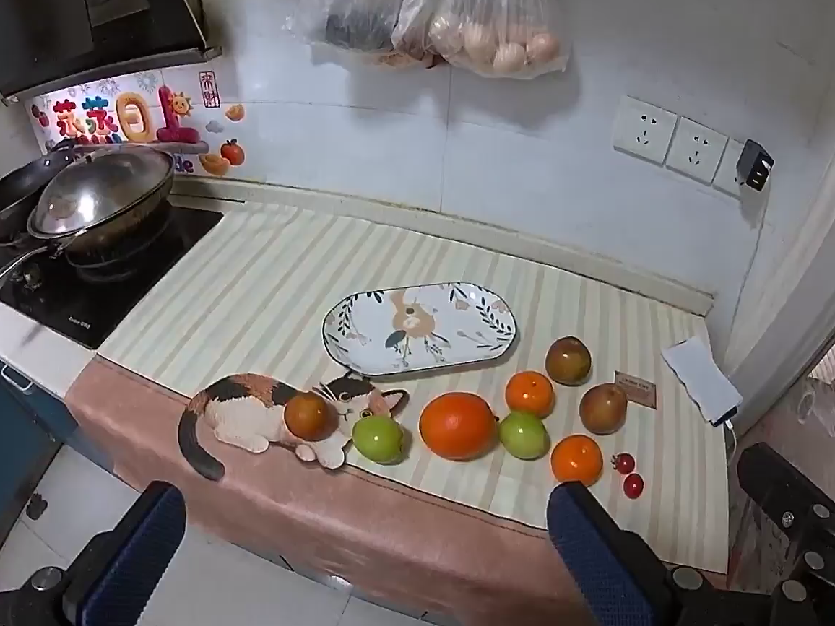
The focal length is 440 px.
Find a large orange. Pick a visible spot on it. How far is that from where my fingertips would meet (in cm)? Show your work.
Where the fingertips would meet: at (363, 469), depth ≈ 13.1 cm
Large orange: at (456, 426), depth ≈ 48.0 cm
Forward = object depth − fingertip depth = 48.0 − 13.1 = 34.9 cm
Right of the fingertips ≈ 10.3 cm
Down from the fingertips ≈ 4.6 cm
Distance = √(forward² + right² + down²) = √(34.9² + 10.3² + 4.6²) = 36.7 cm
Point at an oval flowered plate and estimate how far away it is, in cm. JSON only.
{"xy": [476, 338], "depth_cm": 62.8}
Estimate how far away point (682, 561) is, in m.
0.398
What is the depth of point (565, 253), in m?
0.714
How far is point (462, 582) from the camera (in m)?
0.436
